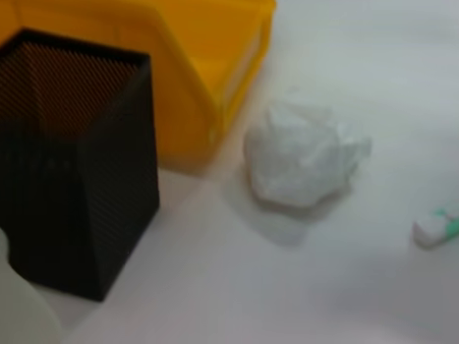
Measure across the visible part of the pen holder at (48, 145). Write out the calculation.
Physical size ≈ 12.8 cm
Edges: (49, 35), (49, 286)
Size in the image = 286 − 35 = 251 px
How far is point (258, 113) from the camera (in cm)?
43.7
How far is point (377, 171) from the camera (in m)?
0.392
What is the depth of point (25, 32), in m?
0.307
